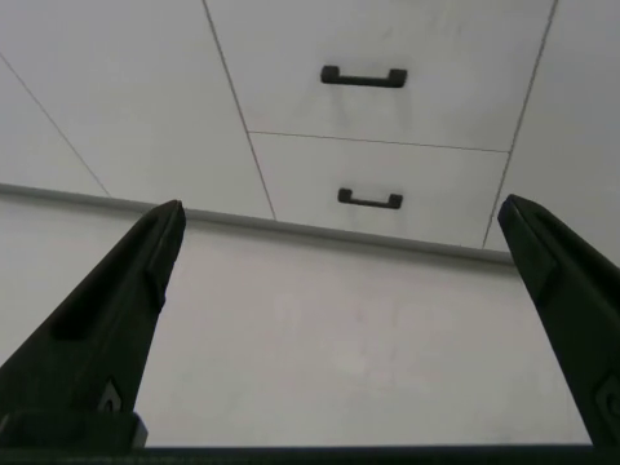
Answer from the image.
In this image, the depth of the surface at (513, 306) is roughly 763 millimetres.
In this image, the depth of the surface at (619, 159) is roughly 519 millimetres.
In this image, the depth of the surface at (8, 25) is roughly 636 millimetres.
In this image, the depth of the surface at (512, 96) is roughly 493 millimetres.
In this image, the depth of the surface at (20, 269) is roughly 975 millimetres.
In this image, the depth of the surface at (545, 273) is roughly 105 millimetres.
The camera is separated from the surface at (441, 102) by 527 millimetres.
